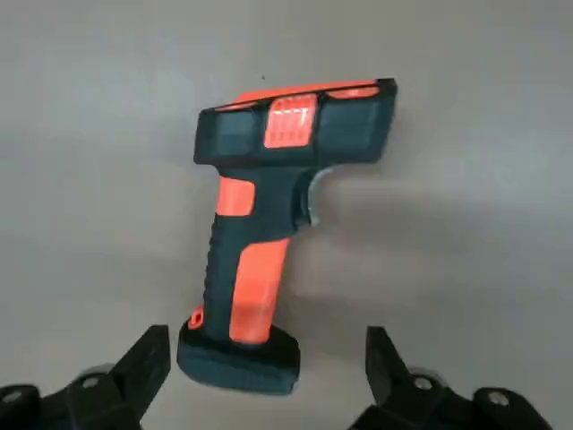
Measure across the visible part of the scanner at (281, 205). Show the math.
Actual size ≈ 16.6 cm
Edges: (250, 391), (301, 86)
Apparent size = √((301 − 250)² + (391 − 86)²) = 309 px
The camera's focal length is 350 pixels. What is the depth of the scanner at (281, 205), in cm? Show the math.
Depth = focal length × actual size / apparent size = 350 × 16.6 / 309 = 18.8 cm
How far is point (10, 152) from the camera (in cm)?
22.6
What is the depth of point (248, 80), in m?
0.217
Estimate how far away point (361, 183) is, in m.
0.225
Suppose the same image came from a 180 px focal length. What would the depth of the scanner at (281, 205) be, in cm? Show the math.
Depth = focal length × actual size / apparent size = 180 × 16.6 / 309 = 9.7 cm
